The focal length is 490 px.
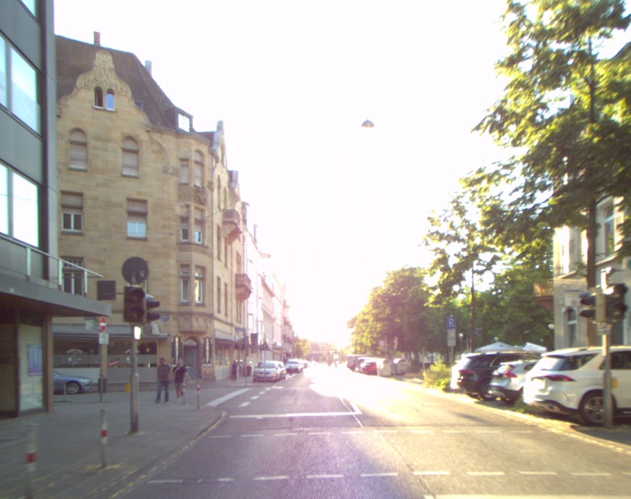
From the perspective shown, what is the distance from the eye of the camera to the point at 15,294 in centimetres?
1000

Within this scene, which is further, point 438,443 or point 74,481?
point 438,443

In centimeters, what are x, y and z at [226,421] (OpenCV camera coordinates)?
(-253, 480, 1299)

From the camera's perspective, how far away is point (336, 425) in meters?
11.4

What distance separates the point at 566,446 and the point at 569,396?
1903 mm

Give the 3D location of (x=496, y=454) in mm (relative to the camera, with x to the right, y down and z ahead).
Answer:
(3100, 3467, 7731)

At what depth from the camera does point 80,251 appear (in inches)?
1160

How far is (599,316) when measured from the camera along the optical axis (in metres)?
10.0

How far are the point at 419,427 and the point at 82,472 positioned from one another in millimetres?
7320

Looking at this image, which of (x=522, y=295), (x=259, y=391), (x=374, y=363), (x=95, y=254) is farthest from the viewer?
(x=374, y=363)

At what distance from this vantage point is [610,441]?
8.90 meters

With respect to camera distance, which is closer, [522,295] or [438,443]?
[438,443]

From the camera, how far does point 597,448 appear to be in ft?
27.2

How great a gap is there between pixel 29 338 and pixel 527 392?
13.0 metres

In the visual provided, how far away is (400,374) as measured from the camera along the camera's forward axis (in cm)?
4094

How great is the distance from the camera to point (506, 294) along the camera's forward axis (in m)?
44.9

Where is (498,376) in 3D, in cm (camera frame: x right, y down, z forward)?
(580, 401, 1485)

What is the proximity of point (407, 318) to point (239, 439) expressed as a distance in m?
33.7

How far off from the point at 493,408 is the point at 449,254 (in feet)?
41.4

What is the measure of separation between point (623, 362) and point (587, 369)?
0.75m

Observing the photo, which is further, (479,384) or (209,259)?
(209,259)

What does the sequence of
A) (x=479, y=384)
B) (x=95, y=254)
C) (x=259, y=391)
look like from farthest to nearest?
(x=95, y=254)
(x=259, y=391)
(x=479, y=384)

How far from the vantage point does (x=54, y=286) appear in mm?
13905
